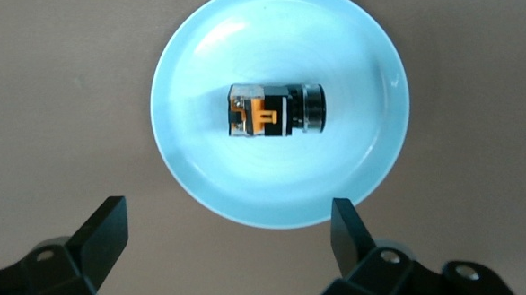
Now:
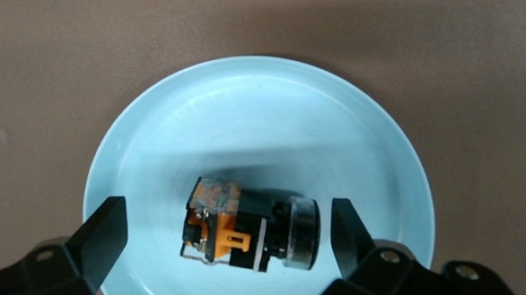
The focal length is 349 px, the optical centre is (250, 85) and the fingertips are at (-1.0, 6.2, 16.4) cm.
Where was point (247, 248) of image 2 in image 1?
[275, 121]
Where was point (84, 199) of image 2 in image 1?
[151, 115]
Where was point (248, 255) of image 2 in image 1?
[277, 125]
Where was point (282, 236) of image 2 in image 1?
[299, 109]
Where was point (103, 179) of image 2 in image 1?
[161, 100]
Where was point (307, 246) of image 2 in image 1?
[317, 113]
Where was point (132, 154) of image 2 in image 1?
[178, 78]
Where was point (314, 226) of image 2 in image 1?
[321, 100]
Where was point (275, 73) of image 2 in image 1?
out of view
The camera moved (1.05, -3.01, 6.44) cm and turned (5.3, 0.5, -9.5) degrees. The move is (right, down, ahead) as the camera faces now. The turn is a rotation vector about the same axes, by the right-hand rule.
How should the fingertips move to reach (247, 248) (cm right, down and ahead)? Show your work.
In image 1: (275, 121)
Lens distortion: small
Corrected for the turn = (275, 121) rotated by (-5.3, -0.5, 9.5) degrees = (263, 157)
Shift in y = 157 − 248 = -91 px
Pixels from centre = 157 − 85 = 72 px
Depth = (focal length × move down − pixels from centre × move ahead) ÷ shift = (349 × (-3.01) − 72 × 6.44) ÷ (-91) = (-1050.49 − 463.68) ÷ (-91) = -1514.17 ÷ (-91) = 16.6 cm
Right of the camera = (x − centre x) × depth ÷ focal length = (247 − 250) × 16.6 ÷ 349 = -0.1 cm
Down from the camera = (y − centre y) × depth ÷ focal length = (248 − 85) × 16.6 ÷ 349 = 7.8 cm
Offset = (right, down, depth) − fingertips = (-0.1, 7.8, 16.6) − (-1.0, 6.2, 16.4) = (0.9, 1.6, 0.2) cm
Would the fingertips close on that exact spot? maybe
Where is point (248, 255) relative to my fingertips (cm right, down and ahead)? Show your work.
In image 1: (277, 125)
Lens distortion: small
Corrected for the turn = (277, 125) rotated by (-5.3, -0.5, 9.5) degrees = (265, 162)
Shift in y = 162 − 255 = -93 px
Pixels from centre = 162 − 85 = 77 px
Depth = (focal length × move down − pixels from centre × move ahead) ÷ shift = (349 × (-3.01) − 77 × 6.44) ÷ (-93) = (-1050.49 − 495.88) ÷ (-93) = -1546.37 ÷ (-93) = 16.6 cm
Right of the camera = (x − centre x) × depth ÷ focal length = (248 − 250) × 16.6 ÷ 349 = -0.1 cm
Down from the camera = (y − centre y) × depth ÷ focal length = (255 − 85) × 16.6 ÷ 349 = 8.1 cm
Offset = (right, down, depth) − fingertips = (-0.1, 8.1, 16.6) − (-1.0, 6.2, 16.4) = (0.9, 1.9, 0.2) cm
Would the fingertips close on that exact spot? no
